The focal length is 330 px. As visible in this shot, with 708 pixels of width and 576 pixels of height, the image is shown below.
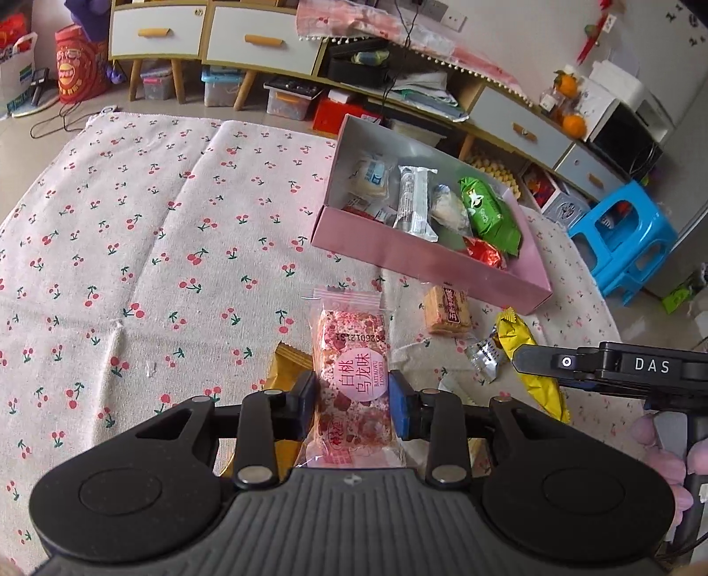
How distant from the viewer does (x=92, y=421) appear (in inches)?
5.74

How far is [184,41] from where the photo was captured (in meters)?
0.708

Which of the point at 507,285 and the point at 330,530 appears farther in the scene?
the point at 507,285

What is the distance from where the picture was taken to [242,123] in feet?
1.179

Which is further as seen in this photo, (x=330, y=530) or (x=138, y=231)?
(x=138, y=231)

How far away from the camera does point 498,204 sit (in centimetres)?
35.6

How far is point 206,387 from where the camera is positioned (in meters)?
0.188

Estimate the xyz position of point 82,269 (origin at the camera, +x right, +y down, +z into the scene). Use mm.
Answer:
(-212, -25, 195)

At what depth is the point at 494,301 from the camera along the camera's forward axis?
0.319m

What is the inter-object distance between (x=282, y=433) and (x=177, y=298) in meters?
0.159

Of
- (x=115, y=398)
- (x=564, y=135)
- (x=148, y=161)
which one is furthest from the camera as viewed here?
(x=564, y=135)

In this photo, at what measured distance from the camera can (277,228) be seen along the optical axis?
0.279m

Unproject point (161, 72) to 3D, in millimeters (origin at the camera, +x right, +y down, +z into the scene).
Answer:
(-670, -807, 805)

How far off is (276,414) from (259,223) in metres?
0.211

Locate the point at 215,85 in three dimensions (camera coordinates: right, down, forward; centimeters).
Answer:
(-47.0, -74.8, 89.3)

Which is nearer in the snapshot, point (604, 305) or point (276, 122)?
point (604, 305)

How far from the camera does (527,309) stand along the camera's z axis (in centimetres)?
32.5

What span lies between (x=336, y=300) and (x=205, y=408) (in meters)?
0.095

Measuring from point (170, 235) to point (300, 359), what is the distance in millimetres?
151

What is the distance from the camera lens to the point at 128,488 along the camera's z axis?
0.046 metres

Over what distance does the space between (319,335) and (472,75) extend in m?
1.187

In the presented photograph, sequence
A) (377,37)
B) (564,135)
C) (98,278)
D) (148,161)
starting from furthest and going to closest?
(564,135)
(377,37)
(148,161)
(98,278)

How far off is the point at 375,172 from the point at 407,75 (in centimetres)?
88.9
